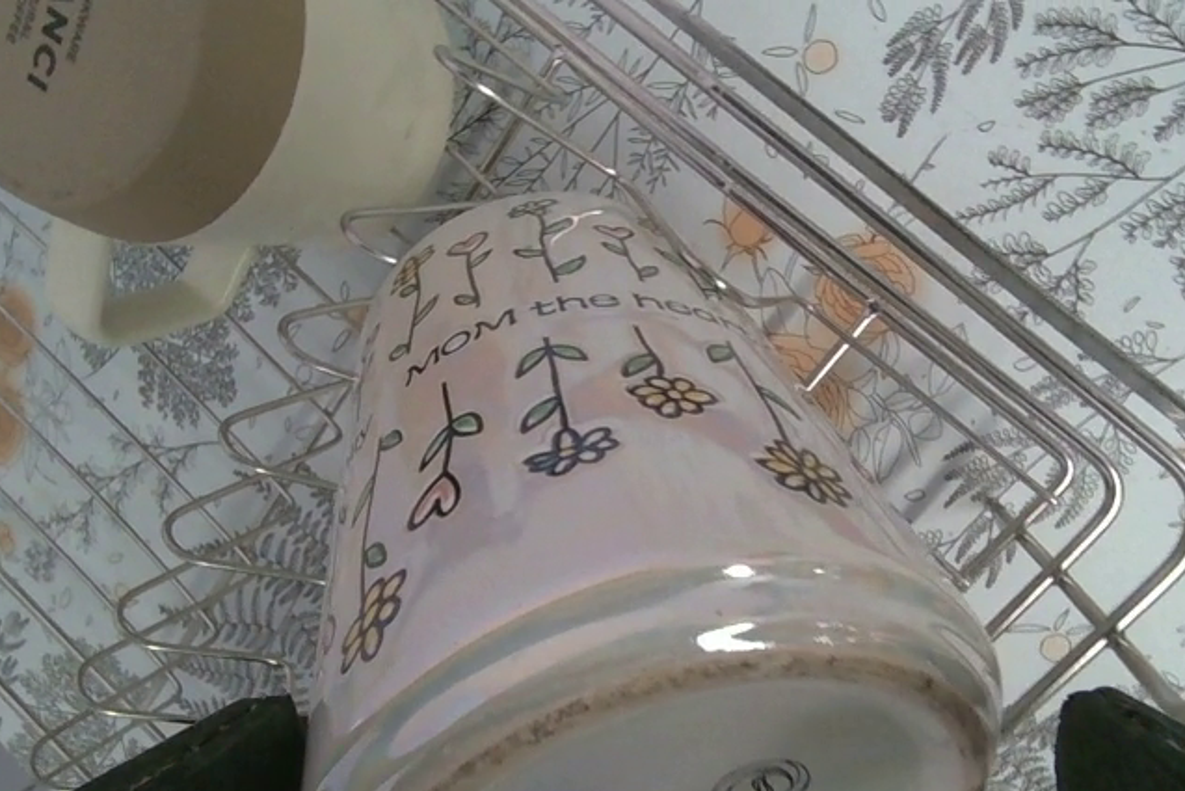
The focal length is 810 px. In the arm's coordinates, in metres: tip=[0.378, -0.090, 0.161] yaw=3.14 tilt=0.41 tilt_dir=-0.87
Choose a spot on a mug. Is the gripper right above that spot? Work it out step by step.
Mug: at (199, 121)
Going straight down, the gripper lands at: (675, 735)
Offset right in the image ≈ -0.108 m
Offset up in the image ≈ 0.091 m
Image right, in the arm's axes = (cos(yaw), sin(yaw)) = (cos(3.14), sin(3.14)) = (-1.000, 0.002)
Image up, in the arm's axes = (-sin(yaw), cos(yaw)) = (-0.002, -1.000)
Move = offset right * image right + offset up * image up = -0.108 * (-1.000, 0.002) + 0.091 * (-0.002, -1.000) = (0.108, -0.091) m
New position = tip + move = (0.378, -0.090) + (0.108, -0.091) = (0.486, -0.181) m
Length of the move = sqrt(0.108^2 + (-0.091)^2) = 0.141 m
Lined up (within 0.02 m)? 0.141 >= 0.02, so no
